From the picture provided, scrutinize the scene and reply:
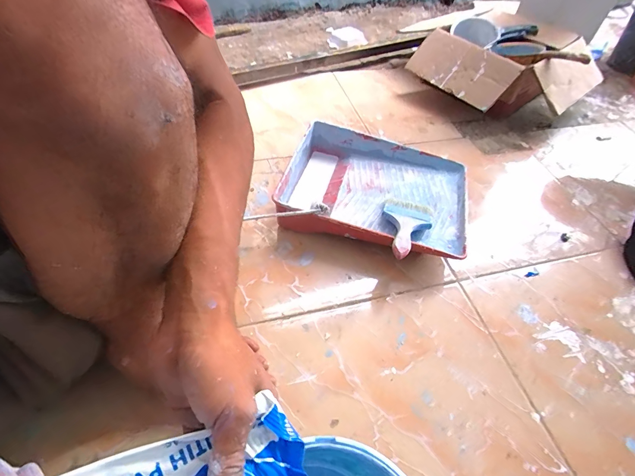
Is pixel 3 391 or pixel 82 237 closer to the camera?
pixel 82 237

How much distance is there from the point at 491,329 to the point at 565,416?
146 mm

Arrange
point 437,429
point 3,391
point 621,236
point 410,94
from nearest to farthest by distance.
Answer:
point 3,391 < point 437,429 < point 621,236 < point 410,94

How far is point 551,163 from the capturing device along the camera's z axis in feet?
2.944

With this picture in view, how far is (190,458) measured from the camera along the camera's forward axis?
9.06 inches

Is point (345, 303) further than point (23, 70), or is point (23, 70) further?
point (345, 303)

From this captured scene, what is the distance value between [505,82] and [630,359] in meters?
0.695

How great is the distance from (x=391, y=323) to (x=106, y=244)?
1.478 ft

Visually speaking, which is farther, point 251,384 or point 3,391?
point 3,391

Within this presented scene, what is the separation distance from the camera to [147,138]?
162 millimetres

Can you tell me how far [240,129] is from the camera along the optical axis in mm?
340

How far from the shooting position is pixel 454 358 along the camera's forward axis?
52.7 cm

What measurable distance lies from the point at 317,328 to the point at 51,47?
0.475 meters

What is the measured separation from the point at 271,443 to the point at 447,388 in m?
0.343

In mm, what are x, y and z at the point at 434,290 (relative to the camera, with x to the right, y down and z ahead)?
(211, 94, 604)

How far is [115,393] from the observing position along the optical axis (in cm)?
44.9

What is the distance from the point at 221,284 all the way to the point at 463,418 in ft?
1.365

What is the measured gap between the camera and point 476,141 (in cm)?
91.7

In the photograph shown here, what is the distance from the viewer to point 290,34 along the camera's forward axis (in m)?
1.325

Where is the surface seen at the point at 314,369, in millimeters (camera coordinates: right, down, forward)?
(-4, 197, 503)

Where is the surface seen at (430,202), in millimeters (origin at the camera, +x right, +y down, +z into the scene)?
(236, -74, 703)

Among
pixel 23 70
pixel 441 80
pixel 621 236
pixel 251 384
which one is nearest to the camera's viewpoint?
pixel 23 70

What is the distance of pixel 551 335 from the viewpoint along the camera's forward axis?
0.564 metres
